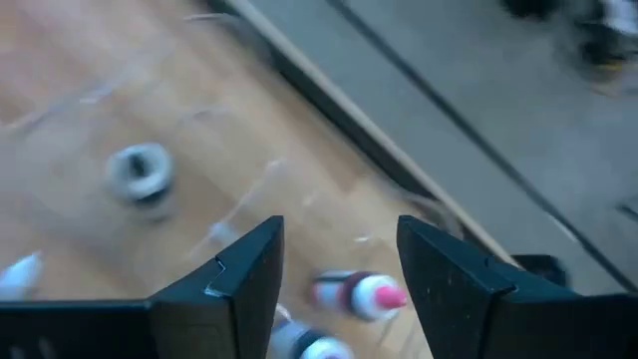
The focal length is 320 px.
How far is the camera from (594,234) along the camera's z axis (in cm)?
180.1

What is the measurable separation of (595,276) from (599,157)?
78.2 centimetres

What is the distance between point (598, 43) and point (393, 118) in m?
1.886

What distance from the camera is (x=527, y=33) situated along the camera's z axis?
83.35 inches

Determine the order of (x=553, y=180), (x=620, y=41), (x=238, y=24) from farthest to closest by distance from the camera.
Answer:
(x=620, y=41)
(x=553, y=180)
(x=238, y=24)

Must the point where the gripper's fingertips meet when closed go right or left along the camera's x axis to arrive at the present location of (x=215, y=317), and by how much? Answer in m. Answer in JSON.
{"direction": "left", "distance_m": 0.027}

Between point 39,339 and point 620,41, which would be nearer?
point 39,339

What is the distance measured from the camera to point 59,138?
0.259 metres

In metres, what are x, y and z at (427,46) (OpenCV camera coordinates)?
(0.585, -0.711, 1.733)

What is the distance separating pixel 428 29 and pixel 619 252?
1663 millimetres

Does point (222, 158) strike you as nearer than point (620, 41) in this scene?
Yes

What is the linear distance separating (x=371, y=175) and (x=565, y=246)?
73.47 inches

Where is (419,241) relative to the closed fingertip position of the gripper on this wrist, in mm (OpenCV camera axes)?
(17, -1, -21)

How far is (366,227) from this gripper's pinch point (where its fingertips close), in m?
0.235

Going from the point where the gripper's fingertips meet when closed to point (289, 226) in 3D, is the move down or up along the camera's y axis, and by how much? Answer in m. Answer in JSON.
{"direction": "down", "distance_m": 0.027}

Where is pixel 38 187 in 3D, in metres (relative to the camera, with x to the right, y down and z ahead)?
(-0.213, 0.007, 0.245)

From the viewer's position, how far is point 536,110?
6.329ft

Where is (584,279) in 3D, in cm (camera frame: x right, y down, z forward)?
(139.2, 52.5, 167.9)

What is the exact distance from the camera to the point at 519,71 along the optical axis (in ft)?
6.487

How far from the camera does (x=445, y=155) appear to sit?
5.148ft

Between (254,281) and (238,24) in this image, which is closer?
(254,281)

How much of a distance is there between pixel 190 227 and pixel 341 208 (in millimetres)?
145

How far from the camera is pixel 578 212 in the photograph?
180.7cm

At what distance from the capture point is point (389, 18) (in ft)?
5.515

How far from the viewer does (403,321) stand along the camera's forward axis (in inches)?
12.80

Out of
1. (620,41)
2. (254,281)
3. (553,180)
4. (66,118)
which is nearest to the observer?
(254,281)

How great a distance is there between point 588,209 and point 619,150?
2.032ft
